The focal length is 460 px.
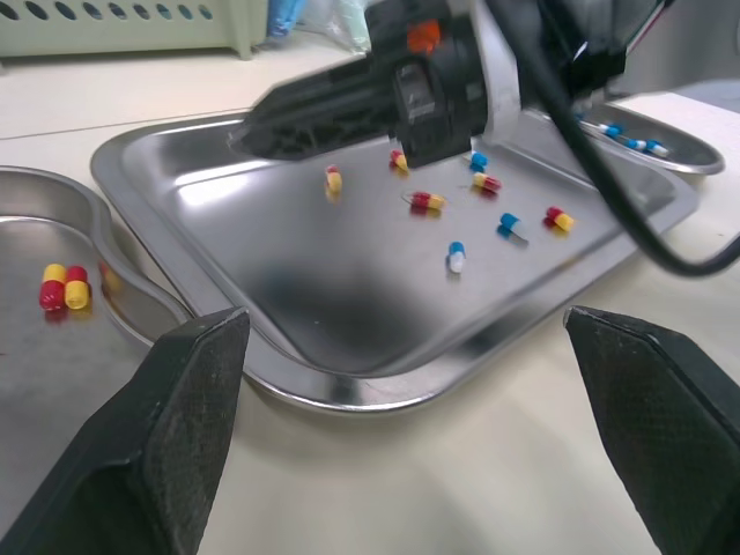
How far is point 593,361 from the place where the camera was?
0.297 ft

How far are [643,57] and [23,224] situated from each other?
0.765 ft

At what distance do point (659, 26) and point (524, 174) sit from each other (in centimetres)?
16.4

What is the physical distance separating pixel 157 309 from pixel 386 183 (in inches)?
6.22

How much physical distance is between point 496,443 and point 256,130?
0.135 m

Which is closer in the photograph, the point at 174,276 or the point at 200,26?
the point at 174,276

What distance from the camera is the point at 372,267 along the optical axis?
20.1 cm

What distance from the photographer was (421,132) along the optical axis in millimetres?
157

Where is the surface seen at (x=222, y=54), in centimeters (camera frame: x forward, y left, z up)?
(41.8, 14.0, 20.4)

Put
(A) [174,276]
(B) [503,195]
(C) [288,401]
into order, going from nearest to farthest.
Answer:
1. (C) [288,401]
2. (A) [174,276]
3. (B) [503,195]

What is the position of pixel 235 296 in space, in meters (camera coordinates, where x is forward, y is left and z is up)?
(0.171, 0.052, -0.008)

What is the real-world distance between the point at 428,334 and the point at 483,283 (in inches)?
1.85

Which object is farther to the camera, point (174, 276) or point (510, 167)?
point (510, 167)

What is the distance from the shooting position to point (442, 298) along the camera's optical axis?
0.193 meters

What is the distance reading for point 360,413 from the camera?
0.112m

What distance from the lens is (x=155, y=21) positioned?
36.3cm

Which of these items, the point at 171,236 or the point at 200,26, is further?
the point at 200,26

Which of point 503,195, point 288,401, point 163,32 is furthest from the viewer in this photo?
point 163,32

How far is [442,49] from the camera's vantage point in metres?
0.145

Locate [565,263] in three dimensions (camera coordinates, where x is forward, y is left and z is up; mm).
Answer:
(229, -97, 7)

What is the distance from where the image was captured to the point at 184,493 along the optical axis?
0.065 meters

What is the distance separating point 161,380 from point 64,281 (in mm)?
122

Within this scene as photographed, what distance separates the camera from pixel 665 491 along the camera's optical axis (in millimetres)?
69
